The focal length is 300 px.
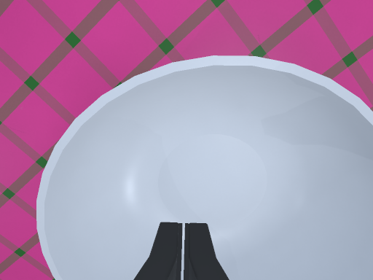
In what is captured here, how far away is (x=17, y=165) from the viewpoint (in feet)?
0.539

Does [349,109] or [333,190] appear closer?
[349,109]

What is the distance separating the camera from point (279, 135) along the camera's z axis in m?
0.147

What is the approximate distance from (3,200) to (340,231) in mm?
184

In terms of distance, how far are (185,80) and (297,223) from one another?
0.103m

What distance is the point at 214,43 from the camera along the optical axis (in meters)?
0.139

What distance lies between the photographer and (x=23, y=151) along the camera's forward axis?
0.529ft

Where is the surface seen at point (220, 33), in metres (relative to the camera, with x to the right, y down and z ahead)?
(0.016, -0.049, 0.137)

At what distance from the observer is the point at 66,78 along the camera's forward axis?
0.479 ft

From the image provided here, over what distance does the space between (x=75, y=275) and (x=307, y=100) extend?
0.417 feet

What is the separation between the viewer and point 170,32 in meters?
0.137

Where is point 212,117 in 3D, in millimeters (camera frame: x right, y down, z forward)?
(13, -11, 147)

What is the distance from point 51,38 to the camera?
139 millimetres

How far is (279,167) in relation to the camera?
15.8 cm

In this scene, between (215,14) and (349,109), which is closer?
(349,109)

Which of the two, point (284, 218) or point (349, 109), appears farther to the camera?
point (284, 218)

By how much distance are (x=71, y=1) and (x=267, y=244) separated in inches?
6.32
